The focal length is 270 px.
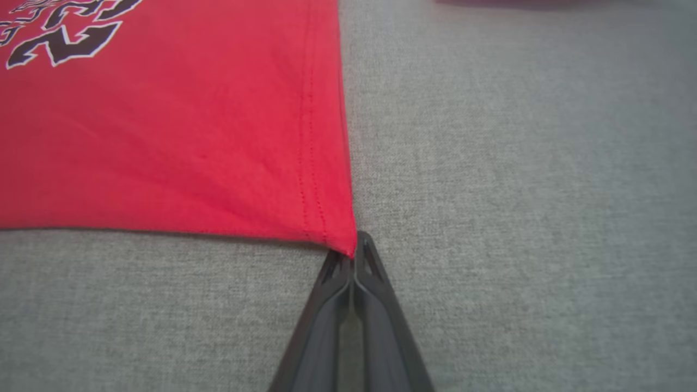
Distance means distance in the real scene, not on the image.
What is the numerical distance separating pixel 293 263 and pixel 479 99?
10.4 cm

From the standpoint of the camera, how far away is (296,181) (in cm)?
10.0

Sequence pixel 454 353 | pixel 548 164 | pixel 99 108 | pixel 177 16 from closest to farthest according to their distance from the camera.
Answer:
pixel 454 353 < pixel 548 164 < pixel 99 108 < pixel 177 16

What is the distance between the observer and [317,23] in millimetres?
139

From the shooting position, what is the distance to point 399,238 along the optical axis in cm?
9.4

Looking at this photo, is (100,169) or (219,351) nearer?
(219,351)

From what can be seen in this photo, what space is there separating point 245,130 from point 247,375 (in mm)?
91

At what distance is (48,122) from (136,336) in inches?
4.59

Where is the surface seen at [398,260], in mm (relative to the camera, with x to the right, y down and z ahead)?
(17, 14, 91)

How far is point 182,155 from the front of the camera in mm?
108

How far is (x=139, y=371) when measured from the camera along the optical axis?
0.09 m

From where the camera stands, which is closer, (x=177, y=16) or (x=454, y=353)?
(x=454, y=353)

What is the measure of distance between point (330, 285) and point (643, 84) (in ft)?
0.55

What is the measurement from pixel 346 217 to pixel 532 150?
7.8 cm

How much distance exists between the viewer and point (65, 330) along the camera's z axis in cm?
9.3

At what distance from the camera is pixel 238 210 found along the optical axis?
0.324 feet

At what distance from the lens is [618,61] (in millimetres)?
123

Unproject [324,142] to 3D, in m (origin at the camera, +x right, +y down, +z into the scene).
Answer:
(-0.010, -0.030, 0.107)

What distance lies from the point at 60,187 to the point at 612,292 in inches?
8.19

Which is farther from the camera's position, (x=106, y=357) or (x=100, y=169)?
(x=100, y=169)

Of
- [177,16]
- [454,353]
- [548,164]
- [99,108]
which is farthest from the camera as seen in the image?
[177,16]

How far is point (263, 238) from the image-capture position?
97 mm

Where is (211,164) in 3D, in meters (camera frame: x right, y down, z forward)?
(-0.054, -0.021, 0.106)
